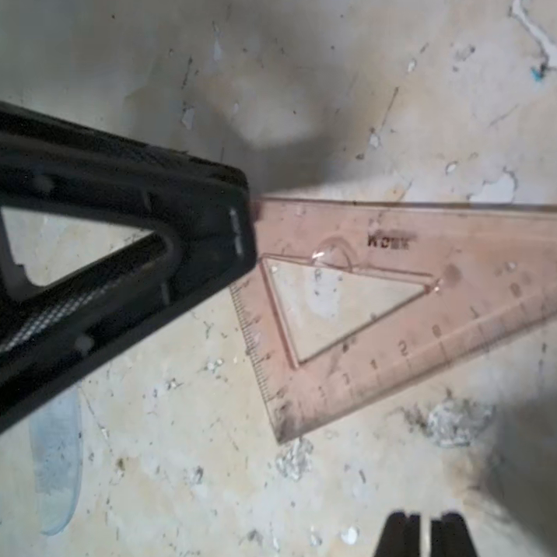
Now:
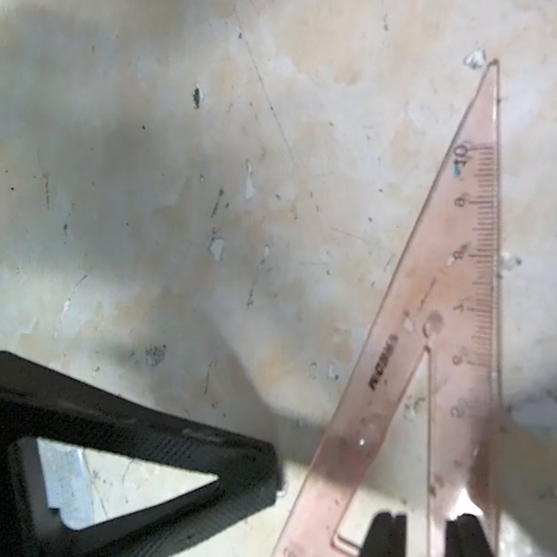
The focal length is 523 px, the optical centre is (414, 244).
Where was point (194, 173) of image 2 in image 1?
[164, 49]
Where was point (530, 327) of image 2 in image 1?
[485, 110]
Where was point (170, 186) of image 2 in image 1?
[141, 69]
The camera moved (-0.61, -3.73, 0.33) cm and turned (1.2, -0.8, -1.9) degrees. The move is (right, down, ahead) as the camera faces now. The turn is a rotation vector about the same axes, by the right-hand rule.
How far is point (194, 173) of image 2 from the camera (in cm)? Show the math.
In image 1: (164, 49)
Lens distortion: small, but non-square pixels can throw off triangulation
Depth ≈ 17.1 cm
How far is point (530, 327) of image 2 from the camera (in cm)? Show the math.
In image 1: (485, 110)
Lens distortion: small, but non-square pixels can throw off triangulation
Depth ≈ 10.1 cm
